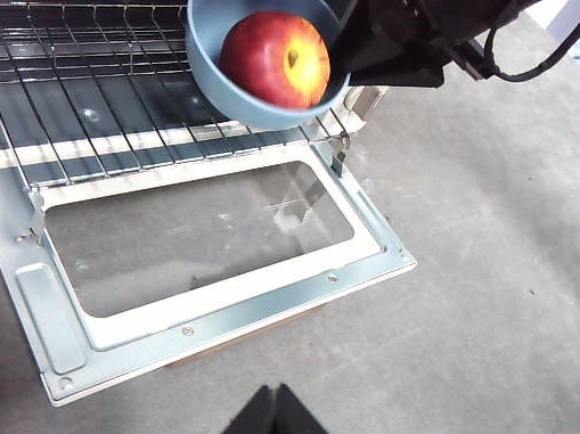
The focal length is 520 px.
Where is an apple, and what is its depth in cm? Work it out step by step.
Position in the image: (275, 57)
Opposite edges: (224, 39), (329, 74)
Apparent size = sqrt((329 - 224)^2 + (74 - 39)^2) = 111 px
True size ≈ 7.5 cm
Depth = focal length * true size / apparent size = 520 * 7.5 / 111 = 35.1 cm
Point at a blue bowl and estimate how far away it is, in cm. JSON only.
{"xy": [212, 17], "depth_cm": 37.0}
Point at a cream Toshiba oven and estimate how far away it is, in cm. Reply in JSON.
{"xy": [158, 228], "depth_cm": 41.0}
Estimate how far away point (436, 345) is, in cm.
44.5
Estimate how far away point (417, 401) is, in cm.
40.7
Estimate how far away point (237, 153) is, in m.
0.426
